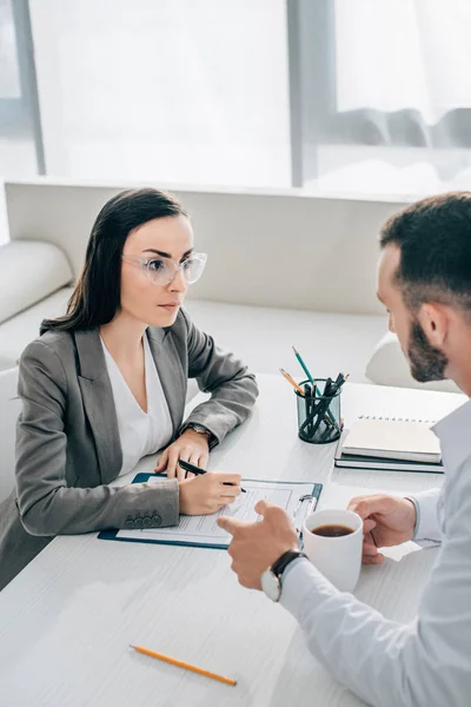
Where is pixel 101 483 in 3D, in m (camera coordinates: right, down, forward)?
(-0.25, 0.25, 1.81)

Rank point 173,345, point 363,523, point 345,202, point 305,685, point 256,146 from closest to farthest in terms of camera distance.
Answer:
1. point 305,685
2. point 363,523
3. point 173,345
4. point 345,202
5. point 256,146

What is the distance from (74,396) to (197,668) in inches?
26.2

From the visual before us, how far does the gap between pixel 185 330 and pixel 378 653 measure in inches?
40.4

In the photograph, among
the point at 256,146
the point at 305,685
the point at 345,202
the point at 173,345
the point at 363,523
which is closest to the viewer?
the point at 305,685

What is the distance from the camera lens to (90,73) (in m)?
4.36

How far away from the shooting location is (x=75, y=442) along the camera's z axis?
176 cm

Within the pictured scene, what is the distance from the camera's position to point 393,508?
1.42 meters

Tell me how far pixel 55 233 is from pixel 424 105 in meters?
1.54

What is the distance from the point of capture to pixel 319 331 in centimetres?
324

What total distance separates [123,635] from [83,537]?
0.29 meters

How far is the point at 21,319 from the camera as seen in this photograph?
3445 millimetres

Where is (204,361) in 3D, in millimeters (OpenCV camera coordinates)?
(-68, 17, 2111)

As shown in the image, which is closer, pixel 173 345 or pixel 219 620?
pixel 219 620

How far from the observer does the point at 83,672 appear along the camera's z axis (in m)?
1.19

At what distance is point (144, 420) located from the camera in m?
1.85

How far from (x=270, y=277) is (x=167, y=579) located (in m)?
2.18

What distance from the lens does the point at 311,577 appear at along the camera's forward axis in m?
1.21

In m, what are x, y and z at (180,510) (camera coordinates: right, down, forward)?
(-0.09, 0.26, 1.57)

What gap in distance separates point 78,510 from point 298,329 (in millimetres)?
1829

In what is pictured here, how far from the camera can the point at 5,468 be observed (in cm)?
190

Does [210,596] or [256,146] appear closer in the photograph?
[210,596]

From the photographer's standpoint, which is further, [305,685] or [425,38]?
[425,38]
